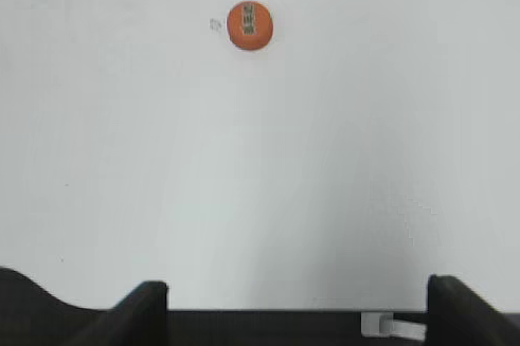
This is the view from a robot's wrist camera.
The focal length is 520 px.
Q1. From the wrist camera, does the orange cap show up left or right of the gripper?
A1. Left.

Q2. Forward gap along the approach axis between gripper tips and the orange cap?
A2. 25.1 cm.

Q3. Determine the vertical component, in the gripper camera image, of the orange cap's offset from the gripper's pointing line.
A3. Up: 4.5 cm.

